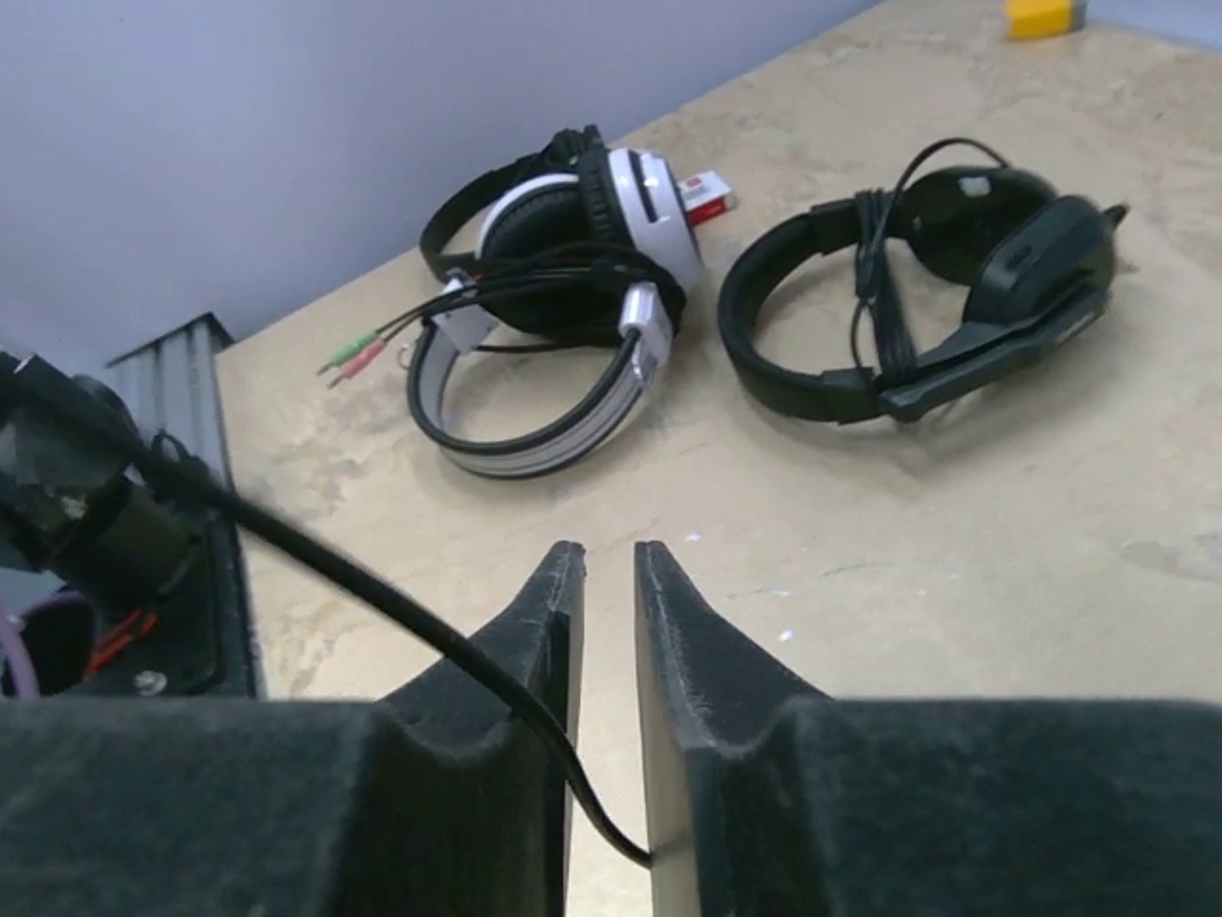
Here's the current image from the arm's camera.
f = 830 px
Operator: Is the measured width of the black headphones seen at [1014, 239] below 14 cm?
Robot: no
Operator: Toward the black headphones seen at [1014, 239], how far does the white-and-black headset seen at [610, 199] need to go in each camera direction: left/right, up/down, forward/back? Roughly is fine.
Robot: right by 18 cm, down by 5 cm and back by 9 cm
